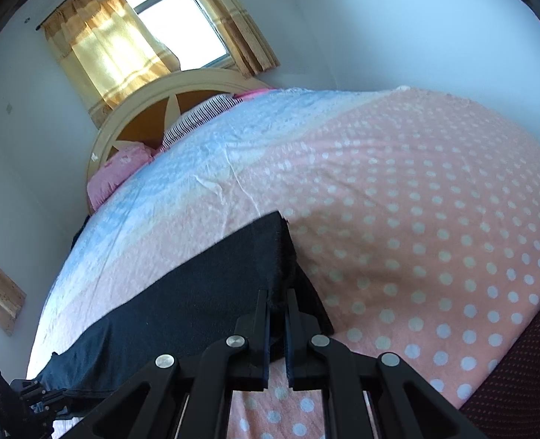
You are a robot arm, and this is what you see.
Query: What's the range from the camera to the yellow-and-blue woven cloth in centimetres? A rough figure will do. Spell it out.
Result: Not found.
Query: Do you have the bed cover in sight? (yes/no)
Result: Yes.
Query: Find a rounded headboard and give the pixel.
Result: <137, 103>
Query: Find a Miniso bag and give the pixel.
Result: Not in view.
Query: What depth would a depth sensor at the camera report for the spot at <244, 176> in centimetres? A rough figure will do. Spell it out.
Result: Thirty-nine centimetres.
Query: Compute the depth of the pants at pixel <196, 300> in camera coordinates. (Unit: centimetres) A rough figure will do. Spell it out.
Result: Nineteen centimetres.
